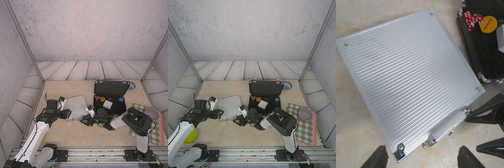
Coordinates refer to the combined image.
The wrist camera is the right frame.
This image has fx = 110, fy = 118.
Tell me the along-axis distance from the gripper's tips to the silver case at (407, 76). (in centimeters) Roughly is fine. Roughly 12cm ahead of the tips.
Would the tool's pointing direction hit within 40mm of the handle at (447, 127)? no
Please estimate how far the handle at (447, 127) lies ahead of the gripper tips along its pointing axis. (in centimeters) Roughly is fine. Roughly 7cm.
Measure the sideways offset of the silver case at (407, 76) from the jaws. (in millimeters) 20mm to the left to line up with the silver case at (407, 76).
